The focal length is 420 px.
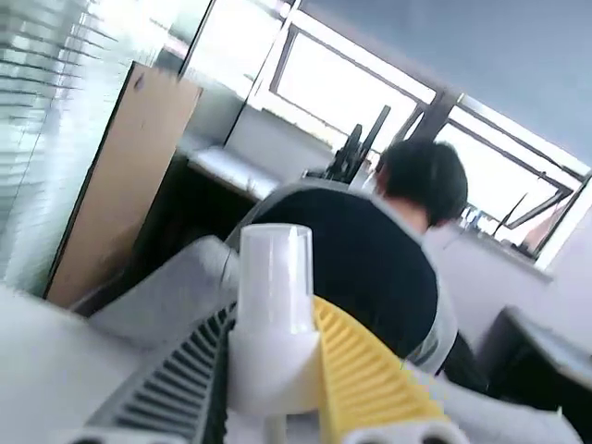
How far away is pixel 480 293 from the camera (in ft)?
6.69

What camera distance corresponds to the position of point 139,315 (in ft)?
1.57

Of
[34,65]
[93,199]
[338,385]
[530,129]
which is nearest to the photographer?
[338,385]

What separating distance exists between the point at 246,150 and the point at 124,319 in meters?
1.71

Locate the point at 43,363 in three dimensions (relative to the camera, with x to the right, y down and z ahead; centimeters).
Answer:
(-26.7, 14.8, 44.1)

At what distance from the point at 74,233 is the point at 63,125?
0.33 metres

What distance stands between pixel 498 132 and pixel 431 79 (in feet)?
1.31

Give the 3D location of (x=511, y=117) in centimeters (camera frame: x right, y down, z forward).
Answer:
(88.4, -44.1, 173.3)

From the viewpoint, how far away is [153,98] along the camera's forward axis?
1.08 meters

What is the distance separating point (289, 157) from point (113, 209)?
43.15 inches

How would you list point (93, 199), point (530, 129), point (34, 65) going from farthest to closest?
point (530, 129), point (93, 199), point (34, 65)

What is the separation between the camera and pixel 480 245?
2.01 meters

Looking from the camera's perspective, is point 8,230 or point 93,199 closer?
point 8,230

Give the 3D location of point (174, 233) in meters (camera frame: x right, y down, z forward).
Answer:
(-0.529, 0.043, 1.795)

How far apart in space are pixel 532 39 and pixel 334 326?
1944mm

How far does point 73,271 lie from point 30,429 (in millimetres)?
851

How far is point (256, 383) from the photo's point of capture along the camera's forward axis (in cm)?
10.3

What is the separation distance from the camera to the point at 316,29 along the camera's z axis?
1960 millimetres

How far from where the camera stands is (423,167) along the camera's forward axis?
77.1 cm

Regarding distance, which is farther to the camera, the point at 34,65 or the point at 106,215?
the point at 106,215

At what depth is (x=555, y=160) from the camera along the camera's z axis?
1835 millimetres

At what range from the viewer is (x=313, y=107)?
2044mm

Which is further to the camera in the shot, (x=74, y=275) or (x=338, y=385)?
(x=74, y=275)
